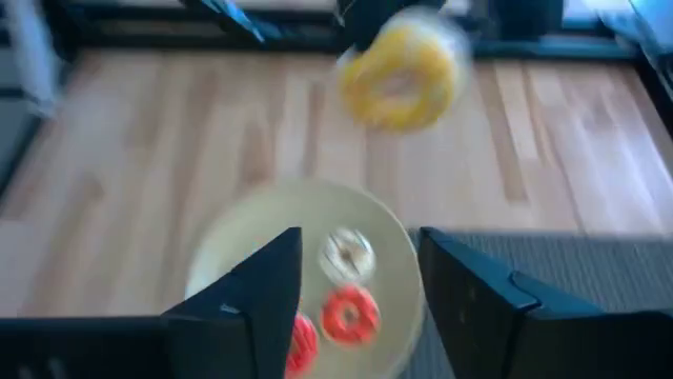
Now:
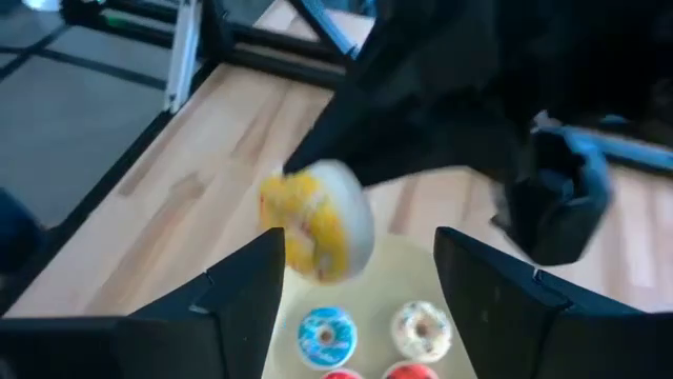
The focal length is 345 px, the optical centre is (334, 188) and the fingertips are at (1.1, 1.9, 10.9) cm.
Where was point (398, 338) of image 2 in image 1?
[325, 267]
